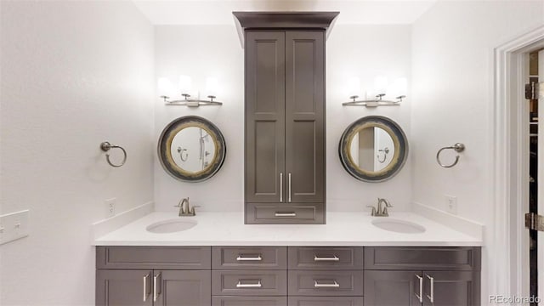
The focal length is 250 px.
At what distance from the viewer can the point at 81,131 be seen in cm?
147

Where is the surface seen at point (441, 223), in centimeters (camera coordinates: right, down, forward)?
(129, 53, 192)

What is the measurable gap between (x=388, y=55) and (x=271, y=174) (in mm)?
1587

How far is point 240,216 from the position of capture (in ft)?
7.38

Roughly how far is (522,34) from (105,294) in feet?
9.24

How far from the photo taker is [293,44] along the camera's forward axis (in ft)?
6.30

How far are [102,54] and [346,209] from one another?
2252mm

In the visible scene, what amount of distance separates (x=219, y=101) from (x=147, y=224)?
3.96ft

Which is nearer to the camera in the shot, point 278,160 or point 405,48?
point 278,160

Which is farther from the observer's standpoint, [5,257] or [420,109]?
[420,109]

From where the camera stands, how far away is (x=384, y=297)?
5.19 ft

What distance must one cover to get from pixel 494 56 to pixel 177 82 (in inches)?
93.1

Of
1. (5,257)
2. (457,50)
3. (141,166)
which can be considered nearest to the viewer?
(5,257)

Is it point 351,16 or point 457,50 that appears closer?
point 457,50

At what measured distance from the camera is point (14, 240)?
3.55 ft

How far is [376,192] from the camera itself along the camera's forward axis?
7.70ft

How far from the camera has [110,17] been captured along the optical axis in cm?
174

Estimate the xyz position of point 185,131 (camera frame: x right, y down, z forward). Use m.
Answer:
(-0.79, -0.20, 2.32)

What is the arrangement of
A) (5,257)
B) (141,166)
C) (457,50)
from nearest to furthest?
1. (5,257)
2. (457,50)
3. (141,166)

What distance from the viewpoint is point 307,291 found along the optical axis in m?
1.58

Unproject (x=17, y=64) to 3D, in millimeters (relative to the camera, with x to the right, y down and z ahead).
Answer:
(-1093, -381, 1087)

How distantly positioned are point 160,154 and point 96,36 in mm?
1023

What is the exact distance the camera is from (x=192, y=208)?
2.24 meters
